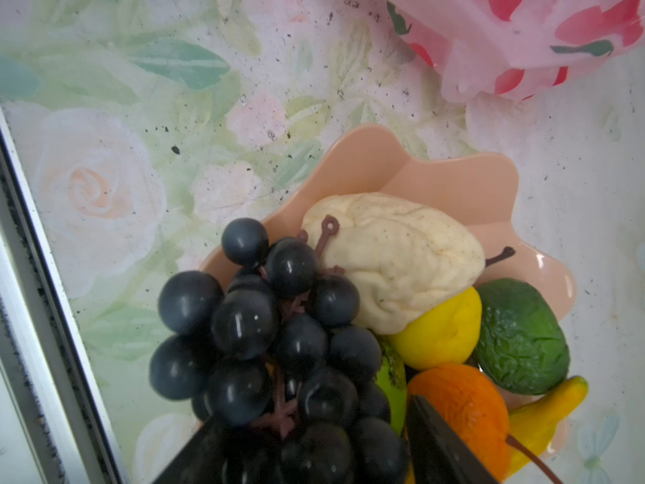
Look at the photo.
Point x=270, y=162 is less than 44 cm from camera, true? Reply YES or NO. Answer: YES.
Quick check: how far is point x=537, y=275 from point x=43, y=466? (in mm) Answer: 320 mm.
